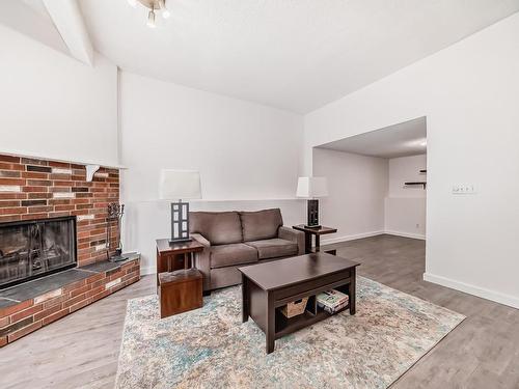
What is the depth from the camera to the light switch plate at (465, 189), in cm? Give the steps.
Edges: (452, 189), (475, 189)
Real size parallel to the image plane ≈ 25.5 cm
Size in the image = 475 − 452 = 23 px
Focal length ≈ 220 px
Depth = focal length × real size / size in the image = 220 × 25.5 / 23 = 243.9 cm
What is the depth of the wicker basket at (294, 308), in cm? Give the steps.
Edges: (281, 312), (307, 302)
Real size parallel to the image plane ≈ 22.1 cm
Size in the image = √((307 − 281)² + (312 − 302)²) = 28 px
Depth = focal length × real size / size in the image = 220 × 22.1 / 28 = 173.6 cm
